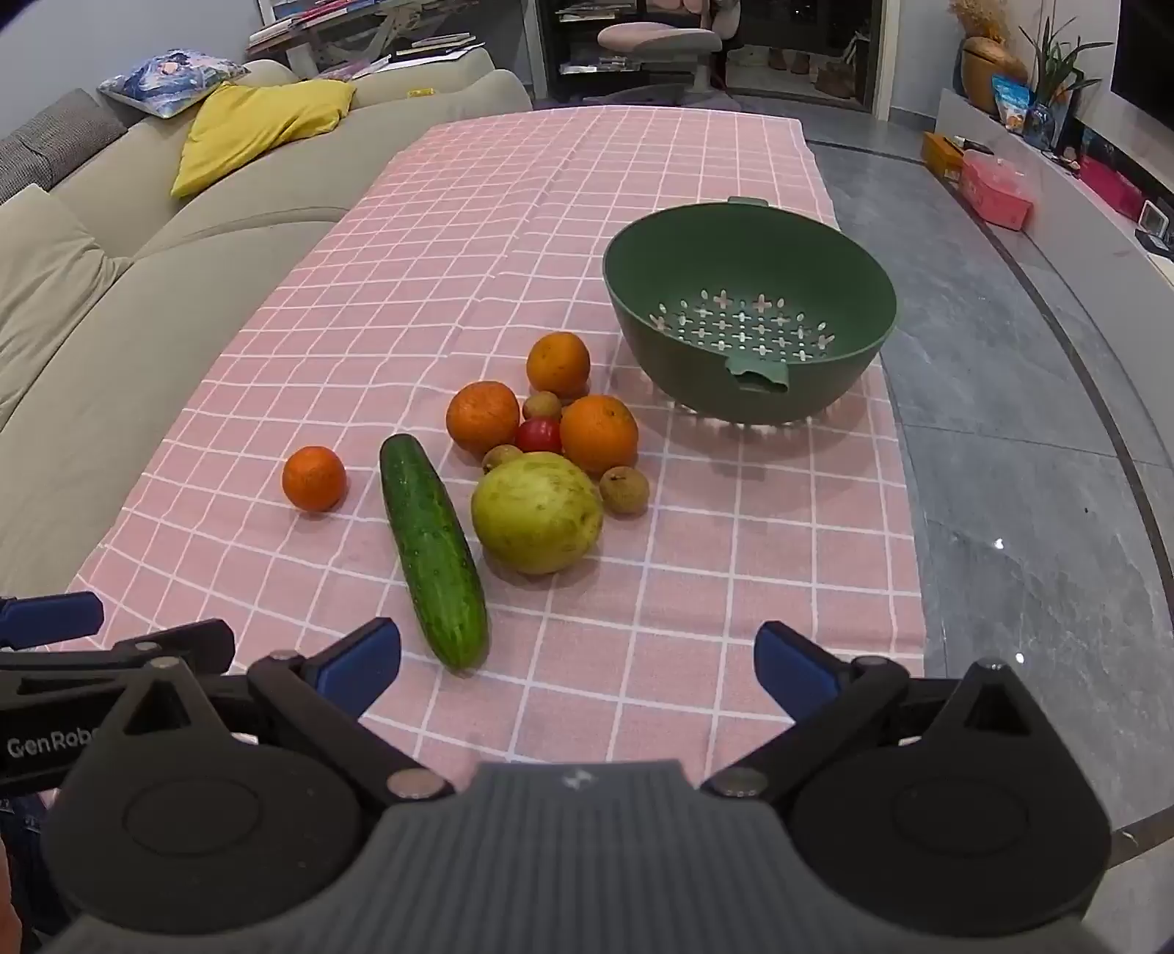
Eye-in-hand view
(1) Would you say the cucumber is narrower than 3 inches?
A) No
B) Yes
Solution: B
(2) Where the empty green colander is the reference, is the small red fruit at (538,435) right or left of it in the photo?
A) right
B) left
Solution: B
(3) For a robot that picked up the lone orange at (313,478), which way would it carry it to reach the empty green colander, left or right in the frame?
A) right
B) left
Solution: A
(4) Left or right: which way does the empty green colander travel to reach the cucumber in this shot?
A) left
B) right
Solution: A
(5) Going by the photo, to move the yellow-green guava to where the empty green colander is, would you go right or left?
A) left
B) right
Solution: B
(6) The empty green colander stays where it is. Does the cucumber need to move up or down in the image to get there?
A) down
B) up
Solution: B
